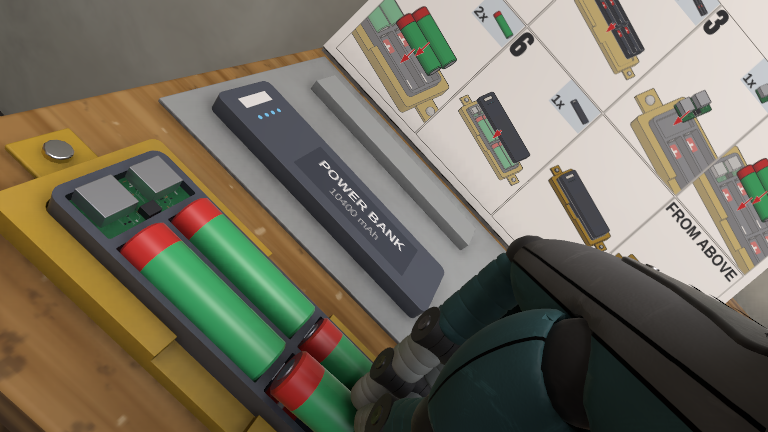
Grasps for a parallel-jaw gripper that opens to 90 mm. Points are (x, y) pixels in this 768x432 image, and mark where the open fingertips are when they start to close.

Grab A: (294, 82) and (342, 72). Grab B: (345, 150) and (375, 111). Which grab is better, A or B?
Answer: B

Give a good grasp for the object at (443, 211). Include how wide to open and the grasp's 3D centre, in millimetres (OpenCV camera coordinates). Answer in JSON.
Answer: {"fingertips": [[371, 172], [408, 150]], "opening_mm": 67, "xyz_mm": [6, -43, 321]}

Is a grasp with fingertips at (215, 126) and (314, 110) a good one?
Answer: No

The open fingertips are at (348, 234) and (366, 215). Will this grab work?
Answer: No

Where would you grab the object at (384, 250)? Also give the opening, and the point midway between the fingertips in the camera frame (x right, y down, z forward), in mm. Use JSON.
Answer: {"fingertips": [[281, 215], [367, 180]], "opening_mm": 84, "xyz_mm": [-33, -12, 250]}

